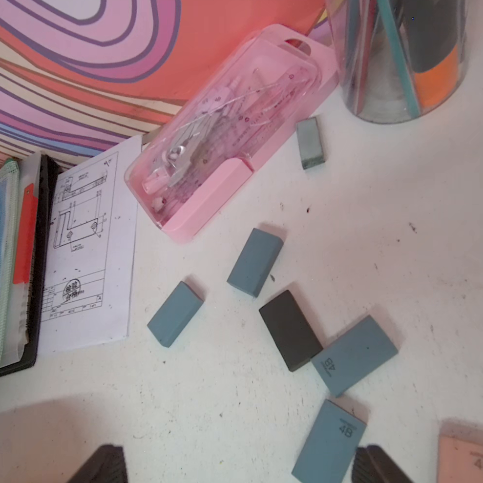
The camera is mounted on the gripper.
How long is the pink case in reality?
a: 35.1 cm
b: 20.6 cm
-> b
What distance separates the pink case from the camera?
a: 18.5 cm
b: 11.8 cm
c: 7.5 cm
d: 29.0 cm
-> d
